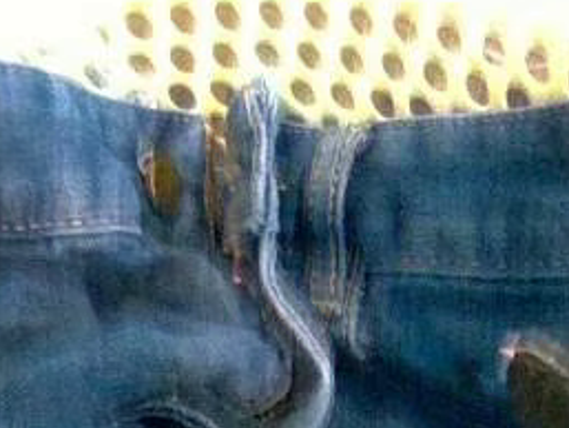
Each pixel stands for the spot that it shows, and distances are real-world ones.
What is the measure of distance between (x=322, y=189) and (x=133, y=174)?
0.05 m

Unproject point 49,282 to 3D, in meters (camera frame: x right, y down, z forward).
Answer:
(-0.054, 0.016, 0.202)

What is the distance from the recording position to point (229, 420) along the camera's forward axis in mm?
192

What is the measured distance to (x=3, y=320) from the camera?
192mm

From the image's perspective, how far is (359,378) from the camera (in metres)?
0.23

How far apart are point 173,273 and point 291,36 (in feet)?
0.25

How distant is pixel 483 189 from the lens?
0.22 meters

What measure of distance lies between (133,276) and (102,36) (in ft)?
0.21

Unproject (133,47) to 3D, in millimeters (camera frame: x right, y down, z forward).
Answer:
(-40, -43, 236)

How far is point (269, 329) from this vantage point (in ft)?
0.71

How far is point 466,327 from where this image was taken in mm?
223

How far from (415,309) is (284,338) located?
3.5cm

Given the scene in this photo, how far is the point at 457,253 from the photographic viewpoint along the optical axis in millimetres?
224

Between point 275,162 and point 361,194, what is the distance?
0.076 ft

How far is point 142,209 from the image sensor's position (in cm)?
22.5

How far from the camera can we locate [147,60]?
0.24 meters

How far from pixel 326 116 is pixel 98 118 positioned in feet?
0.23

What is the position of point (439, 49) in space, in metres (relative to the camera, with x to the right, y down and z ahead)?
(0.040, -0.043, 0.247)
